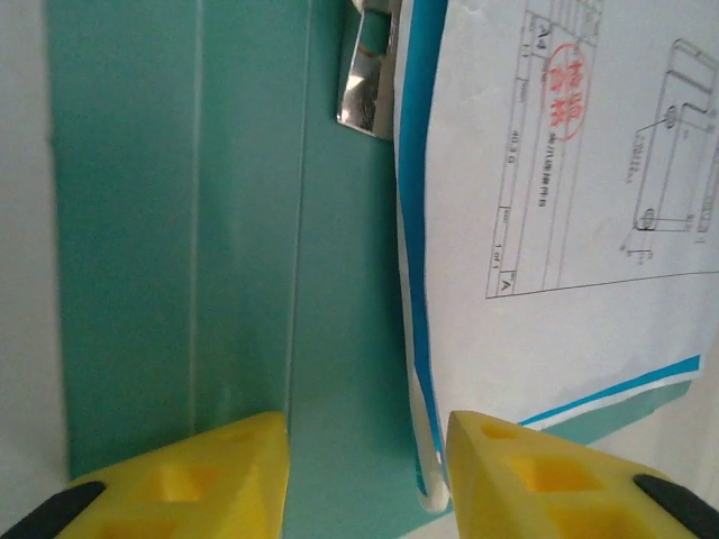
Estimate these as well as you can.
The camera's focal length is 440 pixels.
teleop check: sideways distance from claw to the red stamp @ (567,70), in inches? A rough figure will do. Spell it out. Right: two inches
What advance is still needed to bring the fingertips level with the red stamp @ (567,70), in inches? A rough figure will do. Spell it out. Three inches
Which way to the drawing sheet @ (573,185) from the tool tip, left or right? Right
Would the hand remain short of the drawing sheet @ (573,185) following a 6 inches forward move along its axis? No
